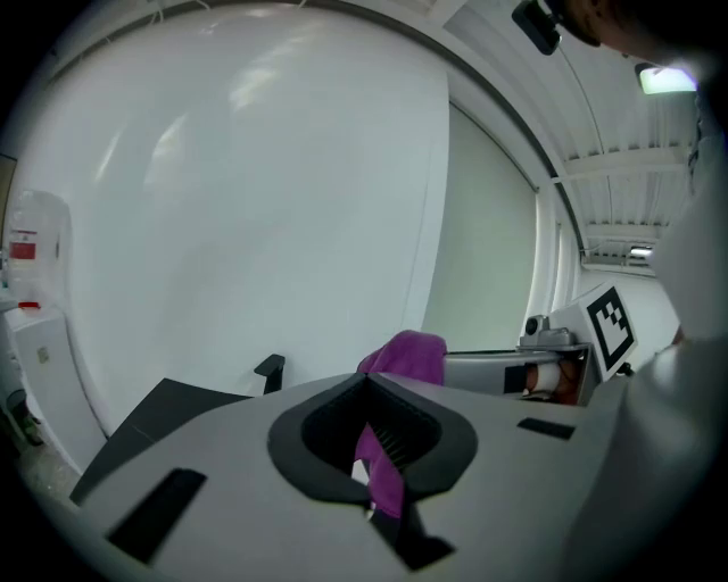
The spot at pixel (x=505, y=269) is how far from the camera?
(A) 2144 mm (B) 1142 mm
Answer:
B
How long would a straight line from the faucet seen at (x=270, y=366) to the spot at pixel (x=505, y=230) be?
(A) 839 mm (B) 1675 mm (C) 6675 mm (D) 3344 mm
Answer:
B
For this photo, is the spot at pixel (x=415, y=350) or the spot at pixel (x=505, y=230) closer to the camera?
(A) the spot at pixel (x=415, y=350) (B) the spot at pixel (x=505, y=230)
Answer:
A
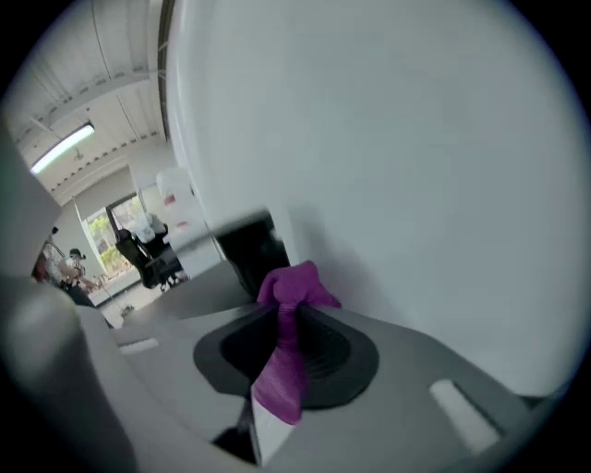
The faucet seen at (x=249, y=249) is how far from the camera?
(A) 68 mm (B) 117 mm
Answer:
B
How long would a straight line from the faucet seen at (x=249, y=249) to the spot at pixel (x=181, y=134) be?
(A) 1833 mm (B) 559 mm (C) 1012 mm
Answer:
C
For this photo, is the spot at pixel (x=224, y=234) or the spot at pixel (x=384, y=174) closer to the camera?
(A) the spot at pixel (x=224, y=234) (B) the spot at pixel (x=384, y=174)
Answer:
B
